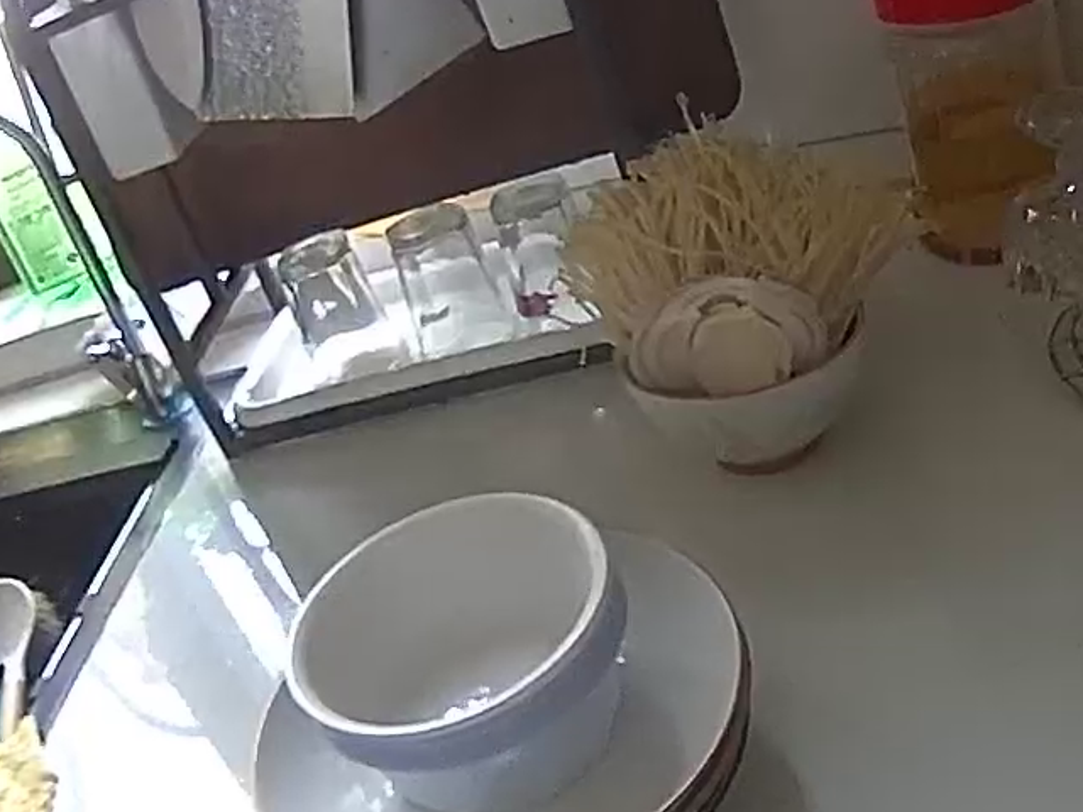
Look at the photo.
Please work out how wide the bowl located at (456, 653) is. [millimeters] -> 116 millimeters
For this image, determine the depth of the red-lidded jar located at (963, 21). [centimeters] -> 60.8 centimeters
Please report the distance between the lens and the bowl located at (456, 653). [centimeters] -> 48.5 centimeters
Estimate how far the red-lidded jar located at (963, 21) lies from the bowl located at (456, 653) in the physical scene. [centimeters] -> 43.3 centimeters
